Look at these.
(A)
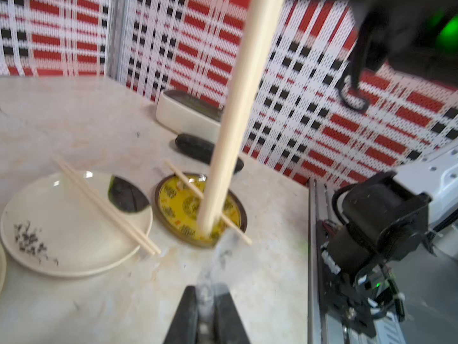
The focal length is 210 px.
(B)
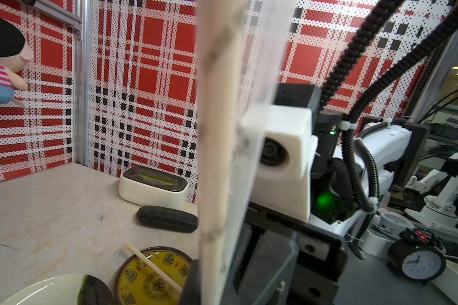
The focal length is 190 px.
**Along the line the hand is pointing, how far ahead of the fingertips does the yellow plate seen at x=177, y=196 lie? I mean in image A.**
About 232 mm along the axis.

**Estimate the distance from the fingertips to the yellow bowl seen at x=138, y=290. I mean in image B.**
Estimated at 292 mm.

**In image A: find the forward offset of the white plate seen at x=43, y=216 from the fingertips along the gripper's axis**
Still 133 mm.

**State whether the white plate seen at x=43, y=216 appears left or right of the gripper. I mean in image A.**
Confirmed: left.

